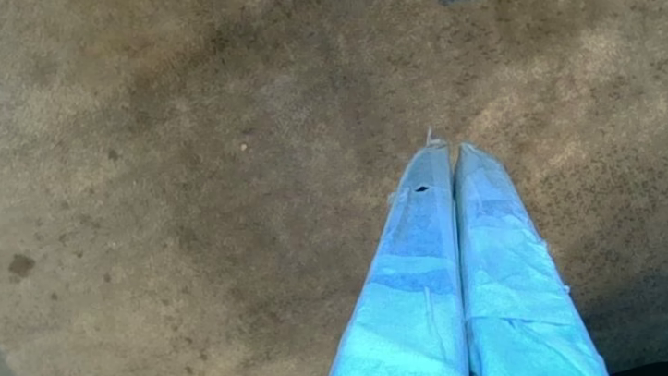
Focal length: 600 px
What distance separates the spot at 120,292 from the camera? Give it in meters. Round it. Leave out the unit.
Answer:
0.54
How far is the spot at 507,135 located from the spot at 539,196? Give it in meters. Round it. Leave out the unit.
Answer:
0.06
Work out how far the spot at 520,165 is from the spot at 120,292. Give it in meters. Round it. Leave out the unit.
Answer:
0.36
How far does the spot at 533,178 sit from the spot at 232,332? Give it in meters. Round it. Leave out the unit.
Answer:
0.29
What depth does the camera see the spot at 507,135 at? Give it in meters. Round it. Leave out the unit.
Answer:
0.46
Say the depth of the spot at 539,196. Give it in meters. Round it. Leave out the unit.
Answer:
0.47
